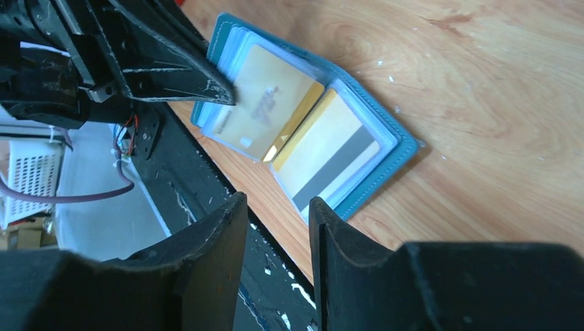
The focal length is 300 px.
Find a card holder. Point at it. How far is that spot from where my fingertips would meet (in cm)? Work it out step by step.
Where the fingertips would meet: at (277, 199), depth ≈ 14.9 cm
Card holder: at (337, 146), depth ≈ 20.1 cm
Forward = object depth - fingertip depth = 20.1 - 14.9 = 5.2 cm
Right of the fingertips ≈ 3.9 cm
Down from the fingertips ≈ -3.0 cm
Total distance = sqrt(forward^2 + right^2 + down^2) = sqrt(5.2^2 + 3.9^2 + (-3.0)^2) = 7.2 cm
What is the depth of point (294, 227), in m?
0.25
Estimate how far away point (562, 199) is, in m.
0.14
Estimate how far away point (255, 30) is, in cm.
18.9
